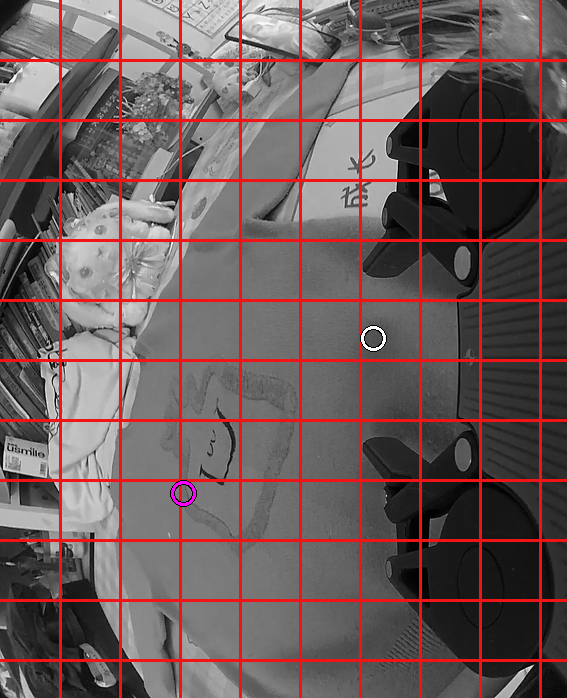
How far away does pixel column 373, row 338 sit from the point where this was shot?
Pixel column 373, row 338 is at a depth of 180 millimeters.
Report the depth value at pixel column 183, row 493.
The distance between the lens and pixel column 183, row 493 is 272 millimeters.
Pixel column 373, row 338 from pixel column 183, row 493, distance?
The distance separating pixel column 373, row 338 and pixel column 183, row 493 is roughly 219 millimeters.
